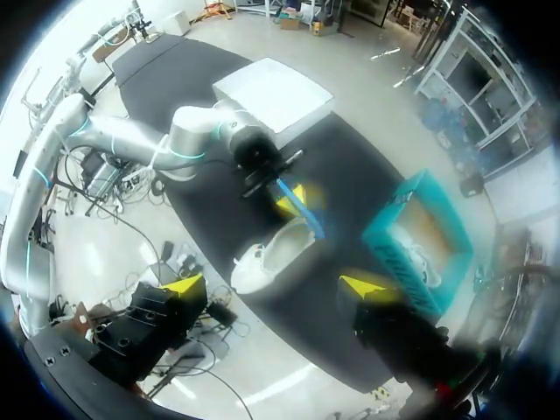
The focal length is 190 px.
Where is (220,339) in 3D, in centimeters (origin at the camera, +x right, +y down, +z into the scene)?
(-35.3, 83.3, 95.7)

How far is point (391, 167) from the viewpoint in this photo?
58.5 cm

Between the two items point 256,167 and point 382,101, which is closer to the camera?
point 256,167

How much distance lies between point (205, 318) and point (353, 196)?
119.6 cm

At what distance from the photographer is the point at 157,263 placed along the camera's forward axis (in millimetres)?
1058

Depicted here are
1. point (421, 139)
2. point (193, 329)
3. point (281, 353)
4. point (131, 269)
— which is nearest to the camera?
point (193, 329)

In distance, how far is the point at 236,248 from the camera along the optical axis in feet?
1.791

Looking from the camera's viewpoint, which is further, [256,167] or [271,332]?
[271,332]

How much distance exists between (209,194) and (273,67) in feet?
1.860

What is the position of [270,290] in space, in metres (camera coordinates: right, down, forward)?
(-0.010, 0.232, 0.518)

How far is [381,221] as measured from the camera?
46.5cm

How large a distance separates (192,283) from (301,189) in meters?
0.229

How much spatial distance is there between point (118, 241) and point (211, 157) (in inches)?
61.60

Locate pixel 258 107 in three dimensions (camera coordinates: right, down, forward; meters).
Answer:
(-0.051, -0.342, 0.532)

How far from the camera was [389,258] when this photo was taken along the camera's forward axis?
452 mm

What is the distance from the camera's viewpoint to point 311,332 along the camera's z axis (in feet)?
1.589

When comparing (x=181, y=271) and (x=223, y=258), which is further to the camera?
(x=181, y=271)

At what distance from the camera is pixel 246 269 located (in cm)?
45.6

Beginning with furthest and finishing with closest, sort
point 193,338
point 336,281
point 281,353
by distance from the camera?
point 281,353, point 193,338, point 336,281

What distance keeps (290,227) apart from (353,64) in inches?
103.78

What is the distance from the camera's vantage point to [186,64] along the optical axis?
76.0cm

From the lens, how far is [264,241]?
546 millimetres

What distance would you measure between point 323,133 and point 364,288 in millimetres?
643
